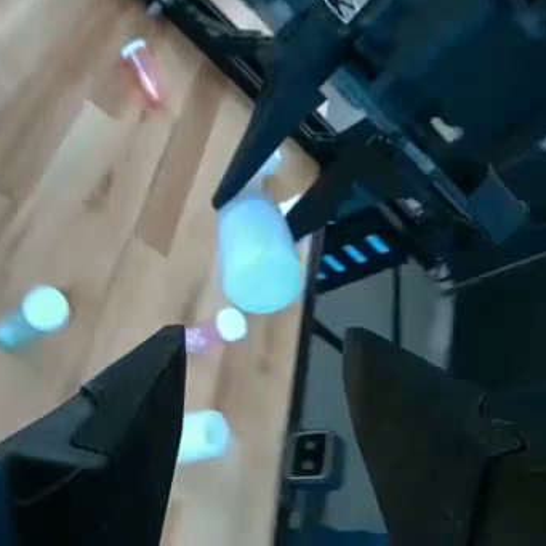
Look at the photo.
In the pointing direction, the distance still to close between the jaws and the small white bottle at (39, 316) is 18.4 centimetres.
Seen from the wrist camera, the small white bottle at (39, 316) is offset from the fingertips by 12.3 centimetres to the left.
